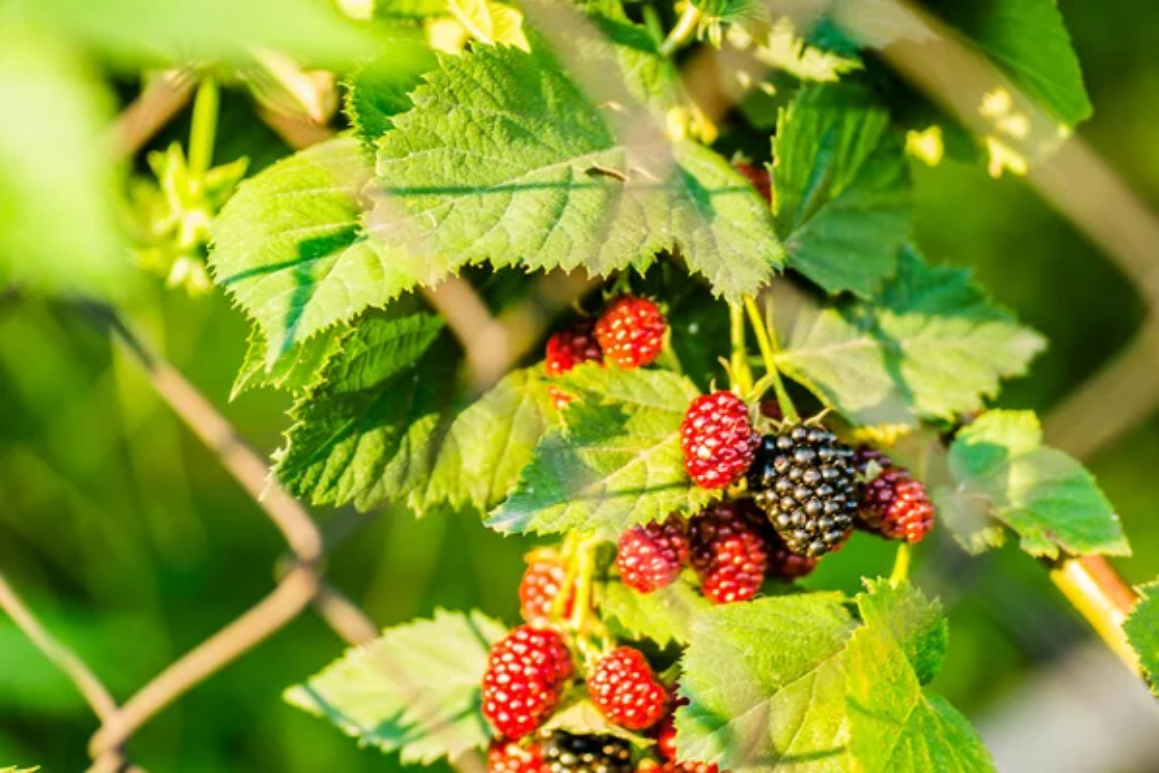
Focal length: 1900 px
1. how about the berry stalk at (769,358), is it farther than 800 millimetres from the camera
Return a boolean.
false
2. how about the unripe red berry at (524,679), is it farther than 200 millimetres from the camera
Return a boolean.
true
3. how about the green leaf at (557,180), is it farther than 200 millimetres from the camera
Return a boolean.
true
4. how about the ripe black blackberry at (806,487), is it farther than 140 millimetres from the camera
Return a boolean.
true
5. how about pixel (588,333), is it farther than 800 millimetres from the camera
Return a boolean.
false
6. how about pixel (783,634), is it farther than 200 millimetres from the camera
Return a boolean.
true
